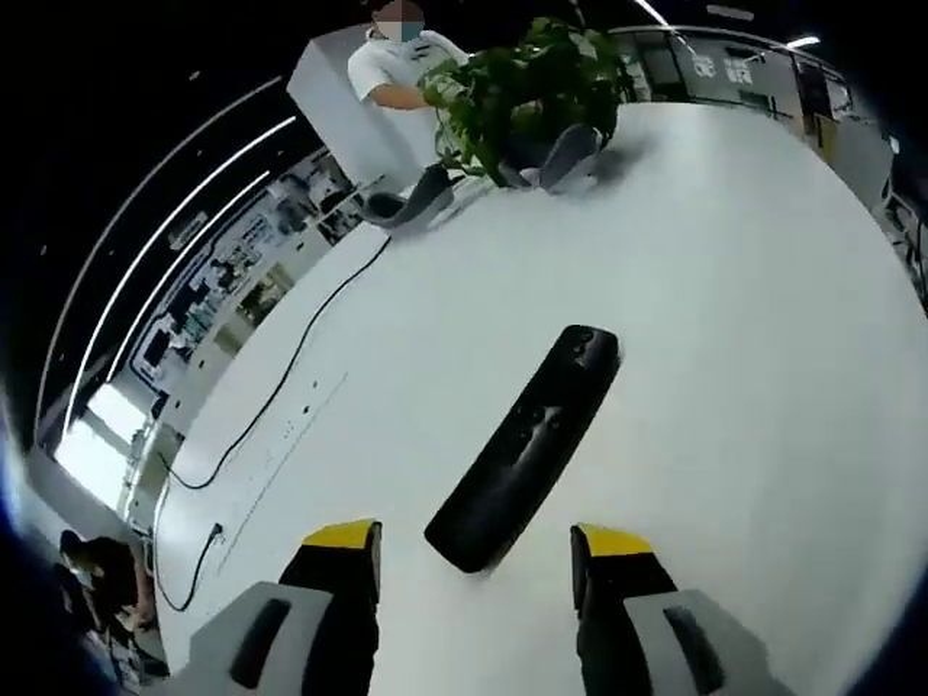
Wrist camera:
In the real world, how wide is the black remote control seen at 531,442? Tell me briefly.
=> Best guess: 4.0 centimeters.
What's the range from the camera to the white table seen at 725,290? Tell me briefly.
=> Depth: 15.8 centimeters.
